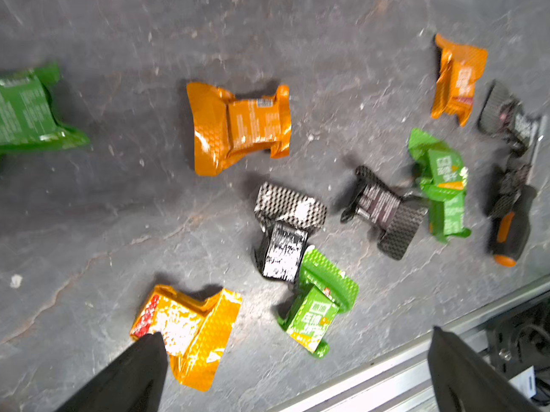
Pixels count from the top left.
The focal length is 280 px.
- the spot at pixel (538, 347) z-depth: 34cm
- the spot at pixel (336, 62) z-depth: 26cm
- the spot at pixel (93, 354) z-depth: 22cm
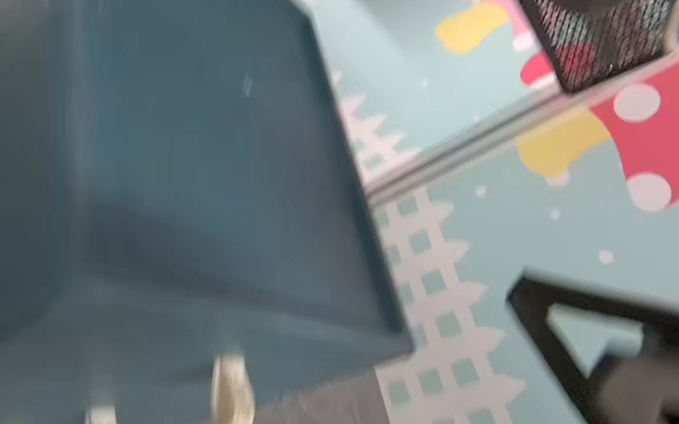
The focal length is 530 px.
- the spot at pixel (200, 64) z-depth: 19cm
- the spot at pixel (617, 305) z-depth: 25cm
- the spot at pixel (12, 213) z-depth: 12cm
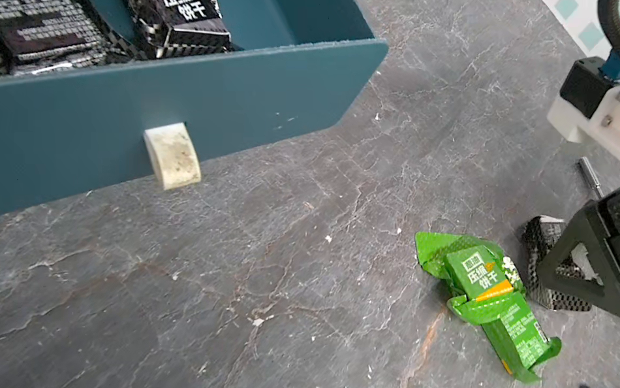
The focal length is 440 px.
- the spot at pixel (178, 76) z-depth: 16cm
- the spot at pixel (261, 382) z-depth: 24cm
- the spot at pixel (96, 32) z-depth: 20cm
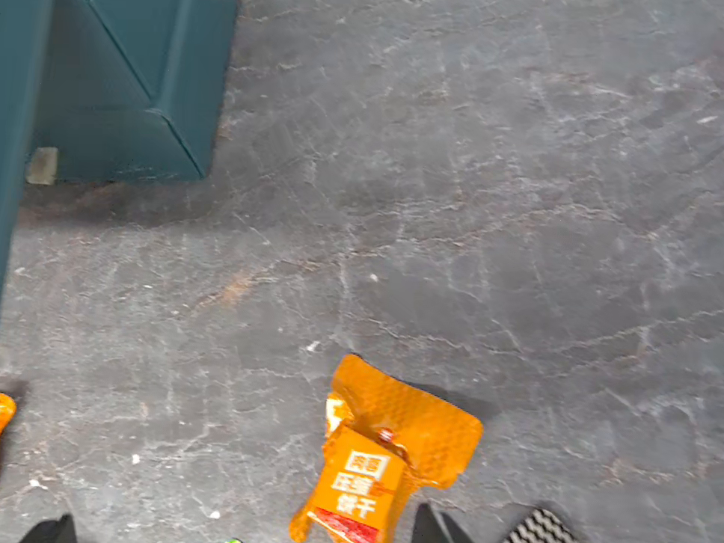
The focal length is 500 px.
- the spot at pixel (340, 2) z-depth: 34cm
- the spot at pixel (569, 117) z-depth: 30cm
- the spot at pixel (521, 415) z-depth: 26cm
